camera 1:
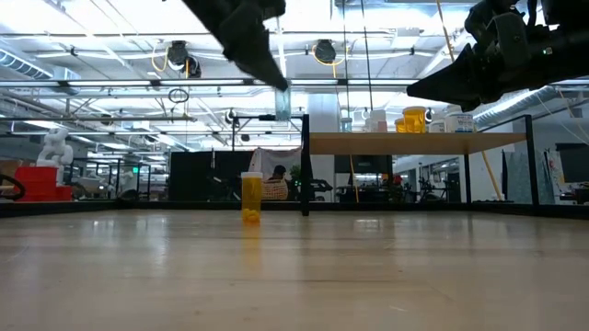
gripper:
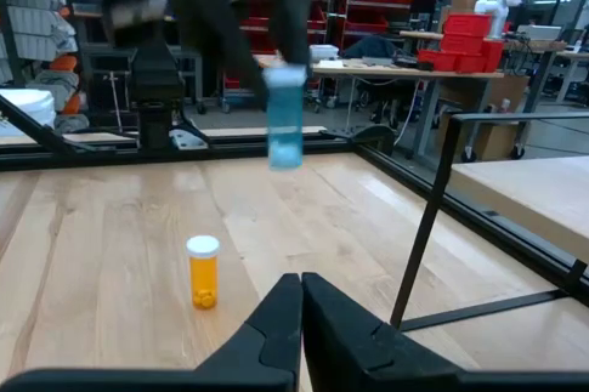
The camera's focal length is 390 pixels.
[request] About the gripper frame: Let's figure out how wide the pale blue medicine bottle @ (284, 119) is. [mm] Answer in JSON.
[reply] {"estimate_mm": 22}
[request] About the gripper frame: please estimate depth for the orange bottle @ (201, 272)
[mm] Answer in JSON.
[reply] {"estimate_mm": 323}
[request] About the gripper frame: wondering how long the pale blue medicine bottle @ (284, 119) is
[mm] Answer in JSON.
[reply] {"estimate_mm": 65}
